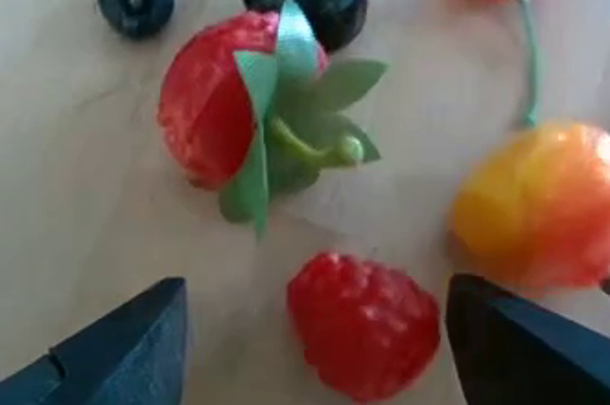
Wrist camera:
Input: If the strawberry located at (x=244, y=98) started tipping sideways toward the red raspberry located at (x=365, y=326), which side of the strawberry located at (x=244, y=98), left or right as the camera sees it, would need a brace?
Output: right
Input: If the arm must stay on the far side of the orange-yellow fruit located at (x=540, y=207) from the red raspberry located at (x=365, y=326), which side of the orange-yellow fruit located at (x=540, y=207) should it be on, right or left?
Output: right
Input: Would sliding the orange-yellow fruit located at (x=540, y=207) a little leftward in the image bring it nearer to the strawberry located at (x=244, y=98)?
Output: yes
